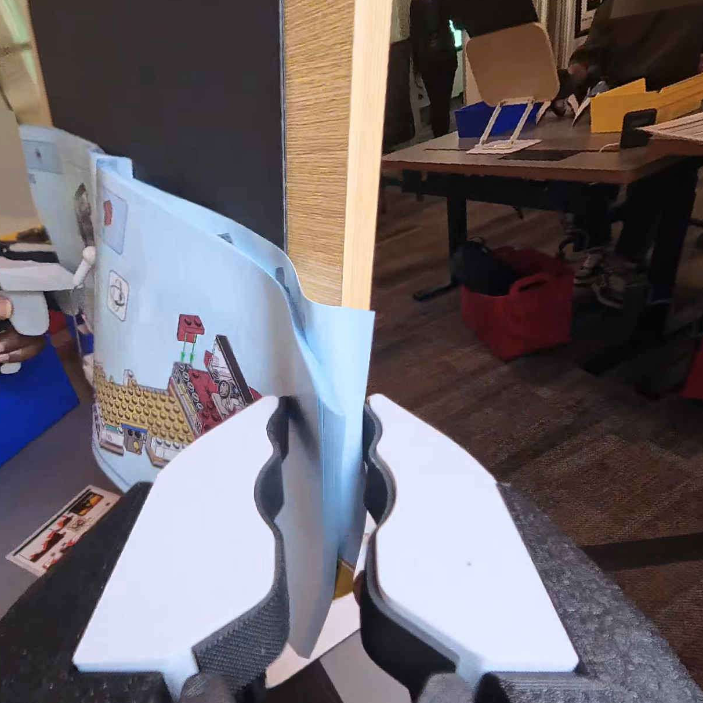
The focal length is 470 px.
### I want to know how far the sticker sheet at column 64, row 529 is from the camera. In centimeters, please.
40.8

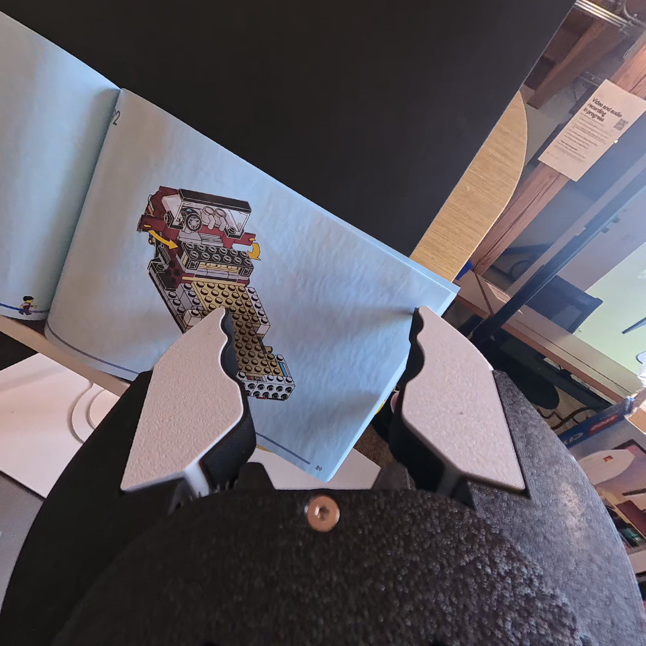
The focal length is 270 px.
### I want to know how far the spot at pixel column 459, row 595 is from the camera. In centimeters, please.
4.0

